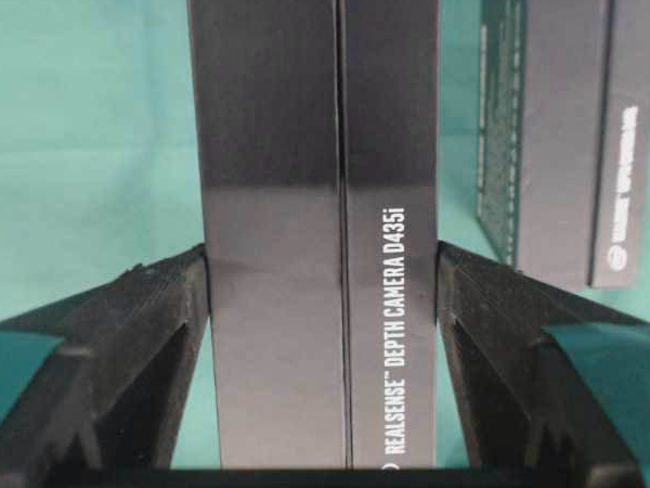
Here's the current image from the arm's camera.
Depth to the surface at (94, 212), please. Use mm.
383 mm
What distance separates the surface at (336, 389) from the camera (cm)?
15.5 cm
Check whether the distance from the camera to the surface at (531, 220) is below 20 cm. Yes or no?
No
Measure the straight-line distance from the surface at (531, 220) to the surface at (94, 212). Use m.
0.234 m
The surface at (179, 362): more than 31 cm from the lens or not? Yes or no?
No
